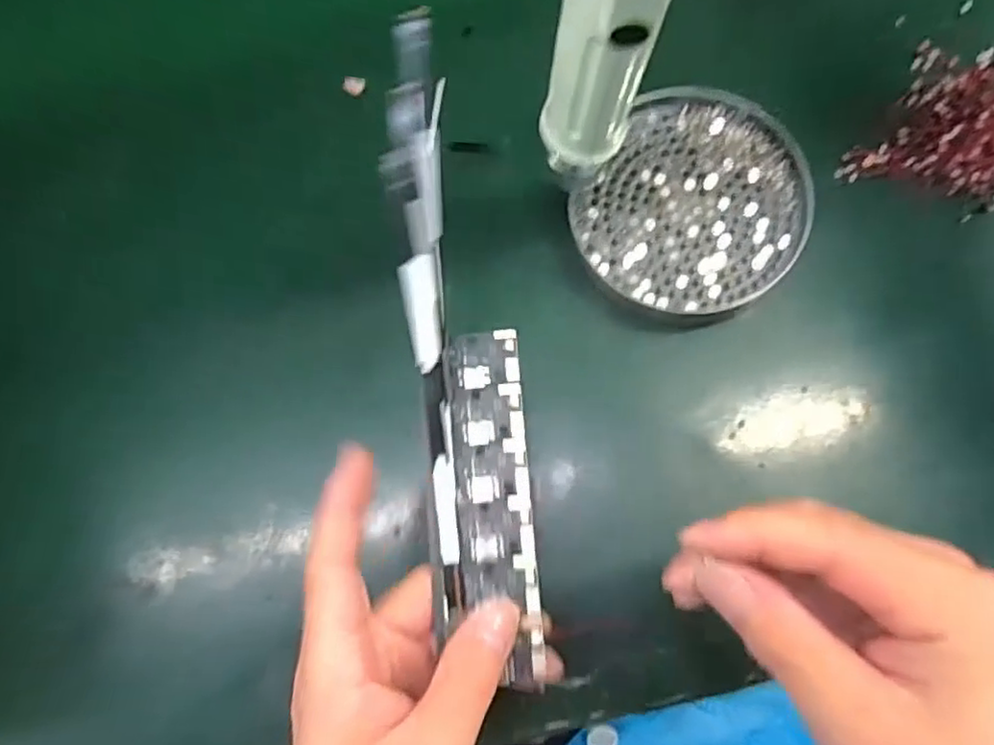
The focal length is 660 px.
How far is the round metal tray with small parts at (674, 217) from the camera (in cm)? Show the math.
Edges: (566, 203), (814, 203)
Physical size ≈ 12.1 cm
Apparent size = 814 - 566 = 248 px
Depth = focal length × physical size / apparent size = 660 × 12.1 / 248 = 32.2 cm
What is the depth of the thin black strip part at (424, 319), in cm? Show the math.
Edges: (419, 7), (443, 635)
Physical size ≈ 22.1 cm
Apparent size = √((443 - 419)² + (635 - 7)²) = 628 px
Depth = focal length × physical size / apparent size = 660 × 22.1 / 628 = 23.2 cm
